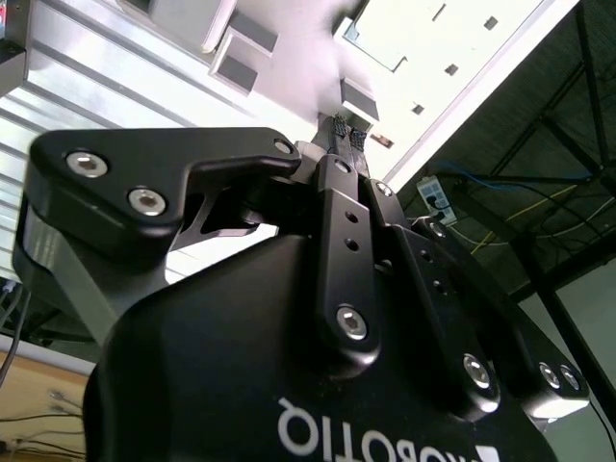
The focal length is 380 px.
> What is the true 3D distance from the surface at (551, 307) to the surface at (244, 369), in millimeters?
I'd say 1490 millimeters.
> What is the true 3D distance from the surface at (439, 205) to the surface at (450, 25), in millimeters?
I'd say 1166 millimeters.
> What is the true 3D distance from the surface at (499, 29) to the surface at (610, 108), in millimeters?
I'd say 1179 millimeters.
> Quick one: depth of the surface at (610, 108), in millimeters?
I'd estimate 1142 millimeters.
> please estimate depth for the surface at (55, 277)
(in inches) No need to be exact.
3 inches from the camera.
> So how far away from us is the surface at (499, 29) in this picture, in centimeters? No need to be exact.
Its depth is about 28 centimeters.
